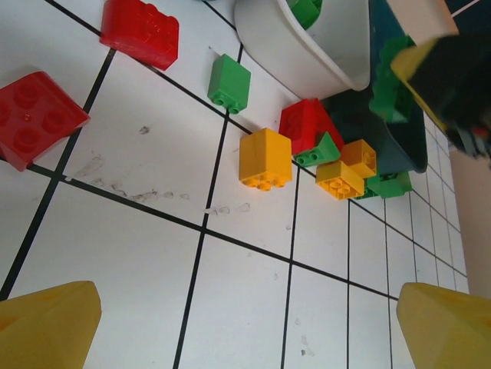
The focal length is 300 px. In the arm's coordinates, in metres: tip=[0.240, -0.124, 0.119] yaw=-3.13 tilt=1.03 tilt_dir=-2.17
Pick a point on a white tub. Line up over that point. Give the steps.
White tub: pixel (321, 61)
Where the gripper would land: (111, 291)
Error right in the picture ≈ 0.136 m
Error up in the picture ≈ 0.197 m
Picture right, in the arm's axes = (cos(yaw), sin(yaw)) = (cos(-3.13), sin(-3.13)) = (-1.000, -0.012)
Picture up, in the arm's axes = (-sin(yaw), cos(yaw)) = (0.012, -1.000)
Move = error right × picture right + error up × picture up = 0.136 × (-1.000, -0.012) + 0.197 × (0.012, -1.000) = (-0.134, -0.199) m
Target = tip + move = (0.240, -0.124) + (-0.134, -0.199) = (0.106, -0.323) m
Distance to move = √((-0.134)² + (-0.199)²) = 0.240 m
Lined up to begin with (within 0.02 m)? 0.240 ≥ 0.02, so no
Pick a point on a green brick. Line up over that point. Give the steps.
Green brick: pixel (389, 186)
Where the gripper would land: (111, 291)
Error right in the picture ≈ 0.355 m
Error up in the picture ≈ 0.137 m
Picture right, in the arm's axes = (cos(yaw), sin(yaw)) = (cos(-3.13), sin(-3.13)) = (-1.000, -0.012)
Picture up, in the arm's axes = (-sin(yaw), cos(yaw)) = (0.012, -1.000)
Move = error right × picture right + error up × picture up = 0.355 × (-1.000, -0.012) + 0.137 × (0.012, -1.000) = (-0.353, -0.141) m
Target = tip + move = (0.240, -0.124) + (-0.353, -0.141) = (-0.113, -0.265) m
Distance to move = √((-0.353)² + (-0.141)²) = 0.380 m
Lined up to begin with (within 0.02 m)? 0.380 ≥ 0.02, so no
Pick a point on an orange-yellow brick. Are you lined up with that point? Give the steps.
Orange-yellow brick: pixel (265, 165)
Where the gripper would land: (111, 291)
Error right in the picture ≈ 0.093 m
Error up in the picture ≈ 0.093 m
Picture right, in the arm's axes = (cos(yaw), sin(yaw)) = (cos(-3.13), sin(-3.13)) = (-1.000, -0.012)
Picture up, in the arm's axes = (-sin(yaw), cos(yaw)) = (0.012, -1.000)
Move = error right × picture right + error up × picture up = 0.093 × (-1.000, -0.012) + 0.093 × (0.012, -1.000) = (-0.092, -0.094) m
Target = tip + move = (0.240, -0.124) + (-0.092, -0.094) = (0.148, -0.218) m
Distance to move = √((-0.092)² + (-0.094)²) = 0.132 m
Lined up (within 0.02 m)? 0.132 ≥ 0.02, so no
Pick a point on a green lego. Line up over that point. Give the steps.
Green lego: pixel (231, 78)
Where the gripper would land: (111, 291)
Error right in the picture ≈ 0.067 m
Error up in the picture ≈ 0.167 m
Picture right, in the arm's axes = (cos(yaw), sin(yaw)) = (cos(-3.13), sin(-3.13)) = (-1.000, -0.012)
Picture up, in the arm's axes = (-sin(yaw), cos(yaw)) = (0.012, -1.000)
Move = error right × picture right + error up × picture up = 0.067 × (-1.000, -0.012) + 0.167 × (0.012, -1.000) = (-0.065, -0.168) m
Target = tip + move = (0.240, -0.124) + (-0.065, -0.168) = (0.175, -0.292) m
Distance to move = √((-0.065)² + (-0.168)²) = 0.180 m
Lined up to begin with (within 0.02 m)? 0.180 ≥ 0.02, so no
